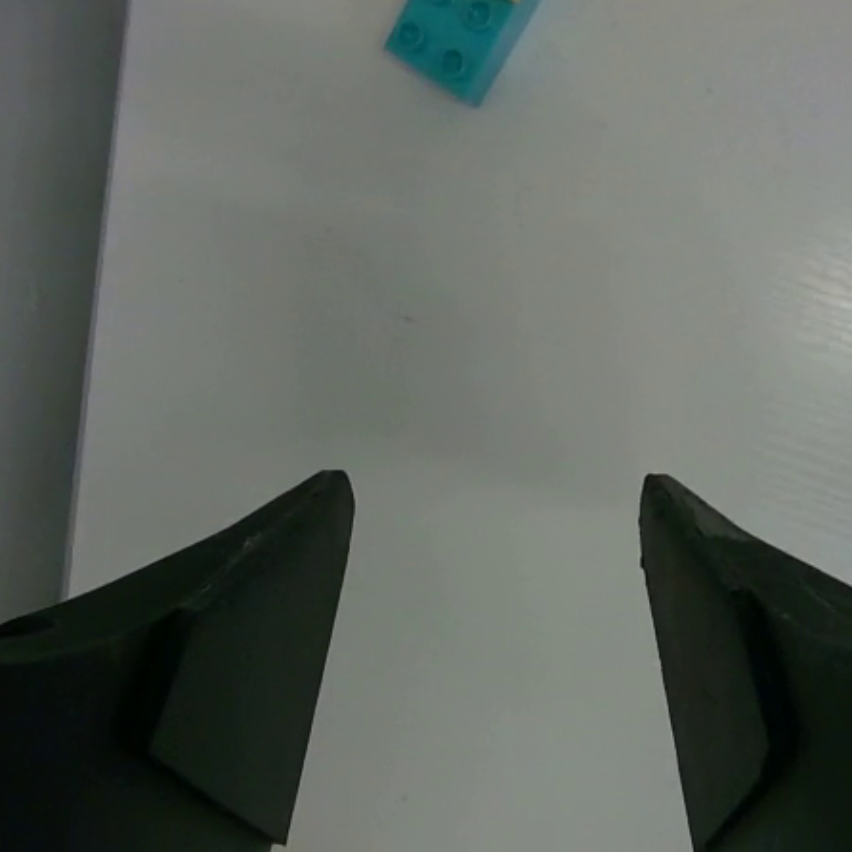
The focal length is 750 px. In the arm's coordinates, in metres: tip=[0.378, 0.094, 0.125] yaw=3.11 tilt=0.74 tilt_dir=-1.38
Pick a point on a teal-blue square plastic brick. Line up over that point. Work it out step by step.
Teal-blue square plastic brick: pixel (455, 35)
Going straight down, the gripper lands at: (573, 392)
Offset right in the picture: about -0.034 m
Offset up in the picture: about 0.116 m
Picture right, in the arm's axes = (cos(yaw), sin(yaw)) = (cos(3.11), sin(3.11)) = (-1.000, 0.032)
Picture up, in the arm's axes = (-sin(yaw), cos(yaw)) = (-0.032, -1.000)
Move = offset right * picture right + offset up * picture up = -0.034 * (-1.000, 0.032) + 0.116 * (-0.032, -1.000) = (0.030, -0.117) m
New position = tip + move = (0.378, 0.094) + (0.030, -0.117) = (0.408, -0.023) m
Length of the move = sqrt(0.030^2 + (-0.117)^2) = 0.121 m
Lined up to begin with (within 0.02 m)? 0.121 >= 0.02, so no
